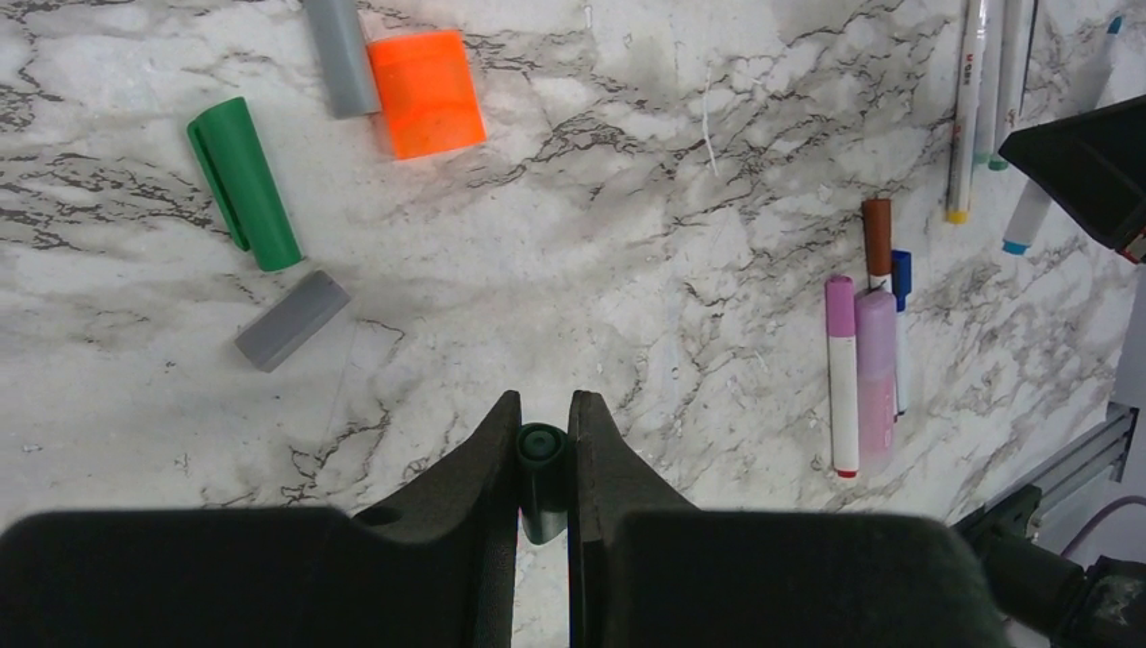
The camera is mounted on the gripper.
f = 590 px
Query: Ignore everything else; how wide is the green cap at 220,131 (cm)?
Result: 1.5 cm
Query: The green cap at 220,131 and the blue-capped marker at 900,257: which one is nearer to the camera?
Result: the green cap
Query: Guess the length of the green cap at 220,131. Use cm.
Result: 4.1 cm
